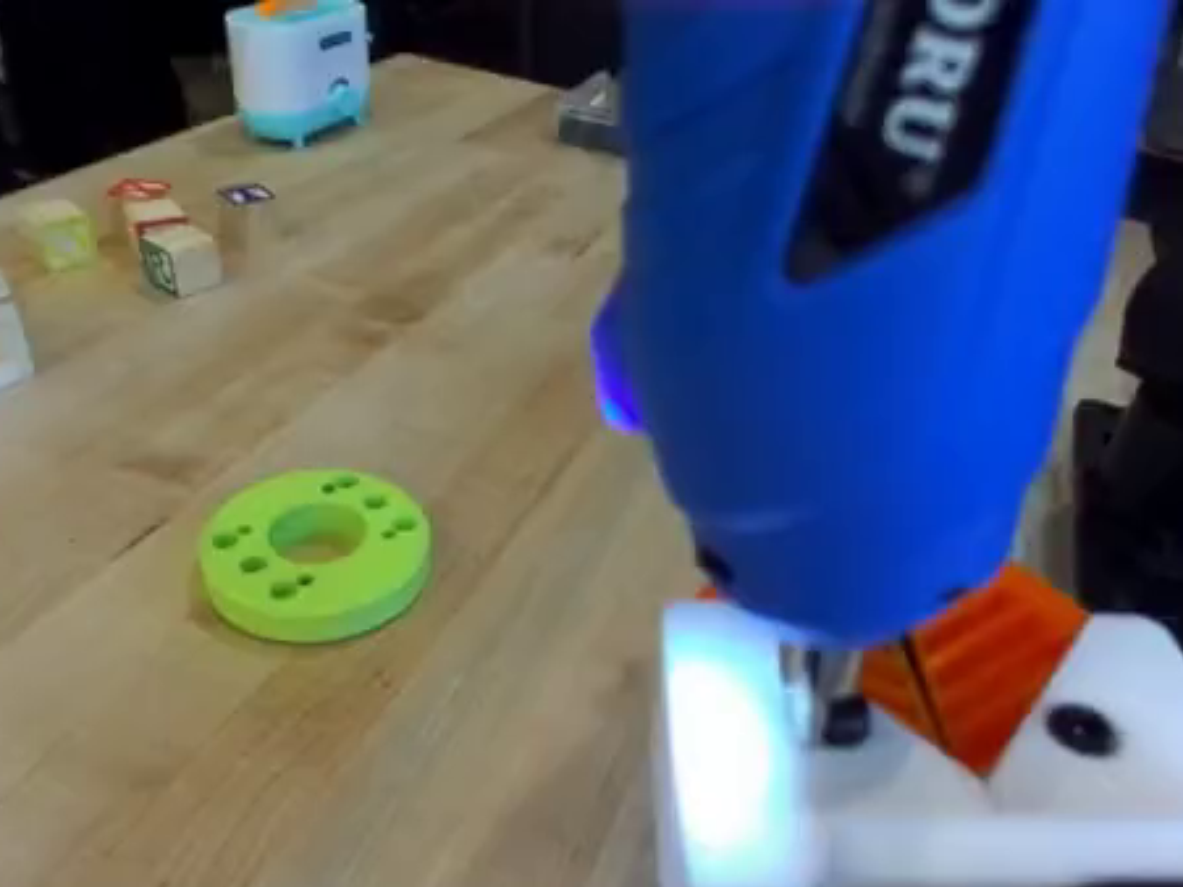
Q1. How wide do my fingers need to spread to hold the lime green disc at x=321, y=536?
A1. about 86 mm

